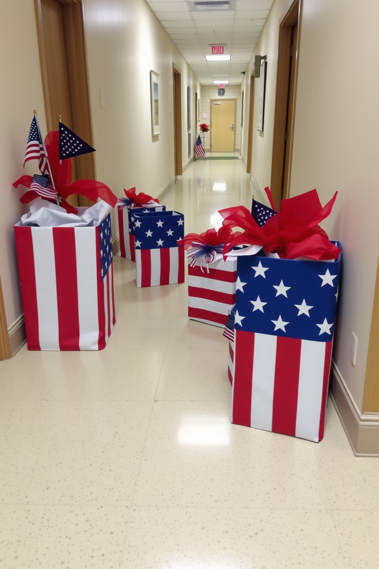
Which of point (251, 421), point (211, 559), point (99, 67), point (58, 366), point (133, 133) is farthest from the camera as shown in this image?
point (133, 133)

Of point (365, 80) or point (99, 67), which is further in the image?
point (99, 67)

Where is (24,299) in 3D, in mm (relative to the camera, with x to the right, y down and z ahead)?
(-950, 87, 2551)

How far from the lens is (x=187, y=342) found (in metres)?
2.71

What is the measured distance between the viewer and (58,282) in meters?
2.52

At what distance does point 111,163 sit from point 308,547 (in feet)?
13.1

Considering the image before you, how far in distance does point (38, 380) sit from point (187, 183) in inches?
331

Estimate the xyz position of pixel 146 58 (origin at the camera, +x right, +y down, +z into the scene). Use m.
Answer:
(-0.61, -3.23, 6.35)

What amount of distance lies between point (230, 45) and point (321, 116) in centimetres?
830

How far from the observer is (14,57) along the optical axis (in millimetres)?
2523

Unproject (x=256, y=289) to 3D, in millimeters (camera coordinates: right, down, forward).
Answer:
(261, 20, 1712)

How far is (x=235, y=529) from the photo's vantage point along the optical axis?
1421 mm

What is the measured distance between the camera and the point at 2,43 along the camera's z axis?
7.80 feet

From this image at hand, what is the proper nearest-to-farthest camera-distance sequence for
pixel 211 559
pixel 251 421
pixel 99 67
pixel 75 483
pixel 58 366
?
pixel 211 559 → pixel 75 483 → pixel 251 421 → pixel 58 366 → pixel 99 67

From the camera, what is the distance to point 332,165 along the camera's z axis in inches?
87.6

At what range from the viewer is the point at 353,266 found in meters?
1.81

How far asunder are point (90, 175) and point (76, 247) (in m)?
1.68

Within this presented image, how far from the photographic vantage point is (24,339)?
107 inches

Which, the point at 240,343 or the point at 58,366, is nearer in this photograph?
the point at 240,343

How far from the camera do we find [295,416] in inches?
71.7

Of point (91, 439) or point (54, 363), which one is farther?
point (54, 363)

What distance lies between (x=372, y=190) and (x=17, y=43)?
218cm

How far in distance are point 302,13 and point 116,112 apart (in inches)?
82.4
